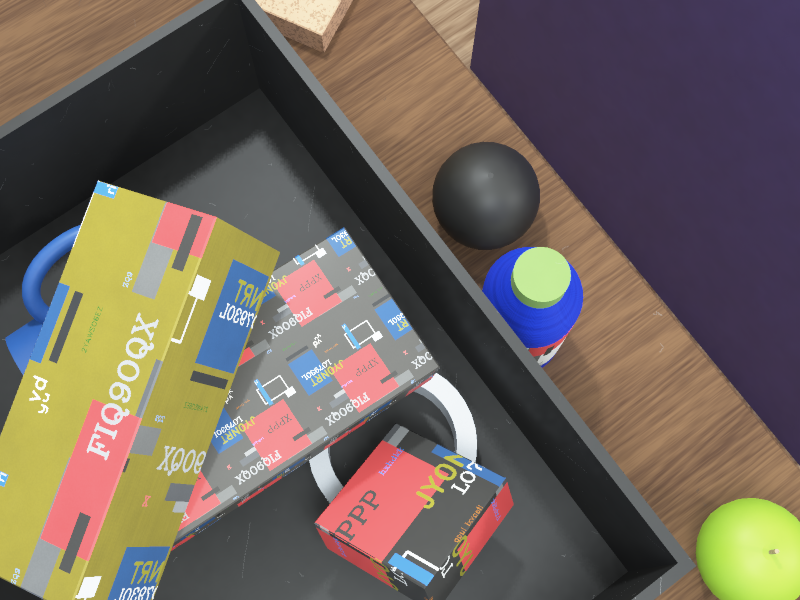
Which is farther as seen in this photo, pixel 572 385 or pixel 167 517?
pixel 572 385

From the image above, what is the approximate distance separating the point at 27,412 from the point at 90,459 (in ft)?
0.140

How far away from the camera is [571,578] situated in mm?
643

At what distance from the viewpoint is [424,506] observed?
58.7 cm

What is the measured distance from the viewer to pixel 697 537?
62.8 cm

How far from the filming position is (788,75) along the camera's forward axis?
1.045m

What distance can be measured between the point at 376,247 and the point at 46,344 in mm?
245

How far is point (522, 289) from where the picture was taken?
56.7cm

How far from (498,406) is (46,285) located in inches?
11.58

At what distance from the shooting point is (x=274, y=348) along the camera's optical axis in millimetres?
579

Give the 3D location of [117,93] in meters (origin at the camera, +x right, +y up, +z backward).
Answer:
(-0.162, 0.118, -0.626)

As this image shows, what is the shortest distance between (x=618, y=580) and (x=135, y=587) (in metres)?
0.279

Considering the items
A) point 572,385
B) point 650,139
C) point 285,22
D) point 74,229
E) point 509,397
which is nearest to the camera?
point 74,229

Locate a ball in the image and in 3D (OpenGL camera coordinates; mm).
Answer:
[486,195], at (51, 62, -643)

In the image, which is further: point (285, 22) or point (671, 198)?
point (671, 198)

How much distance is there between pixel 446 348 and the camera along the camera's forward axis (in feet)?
2.234

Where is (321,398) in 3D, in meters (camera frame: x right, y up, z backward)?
(-0.041, -0.052, -0.575)

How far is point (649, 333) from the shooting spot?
2.256 ft

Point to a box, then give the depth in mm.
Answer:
(415, 515), 585 mm
